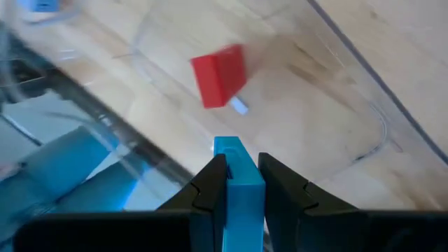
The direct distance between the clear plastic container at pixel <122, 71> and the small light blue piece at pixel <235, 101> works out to 0.132 metres.
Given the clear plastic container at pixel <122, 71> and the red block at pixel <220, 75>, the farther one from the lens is the clear plastic container.
